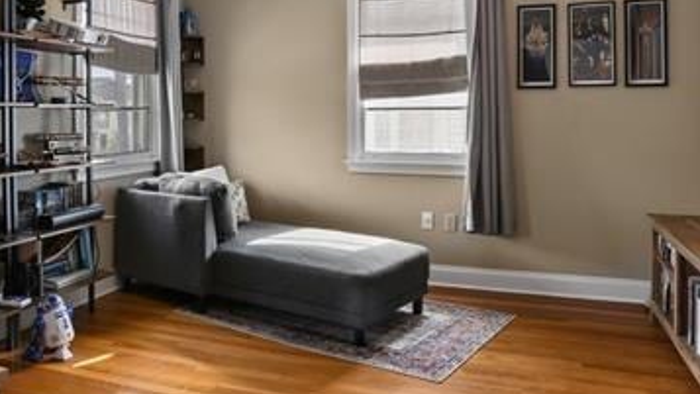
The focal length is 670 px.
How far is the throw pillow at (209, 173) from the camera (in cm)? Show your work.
Endpoints: (188, 172), (230, 182)
Real span ~ 31.1 cm
Span in the image = sqrt((230 - 188)**2 + (182 - 172)**2) = 43 px
Depth = focal length * real span / span in the image = 670 * 31.1 / 43 = 484.6 cm
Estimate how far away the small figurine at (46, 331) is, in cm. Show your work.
Endpoints: (50, 292), (49, 361)
Real span ~ 34.3 cm
Span in the image = sqrt((50 - 49)**2 + (361 - 292)**2) = 69 px
Depth = focal length * real span / span in the image = 670 * 34.3 / 69 = 333.1 cm
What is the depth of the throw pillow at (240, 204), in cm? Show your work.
Endpoints: (236, 179), (244, 224)
Real span ~ 32.7 cm
Span in the image = sqrt((244 - 236)**2 + (224 - 179)**2) = 46 px
Depth = focal length * real span / span in the image = 670 * 32.7 / 46 = 476.3 cm
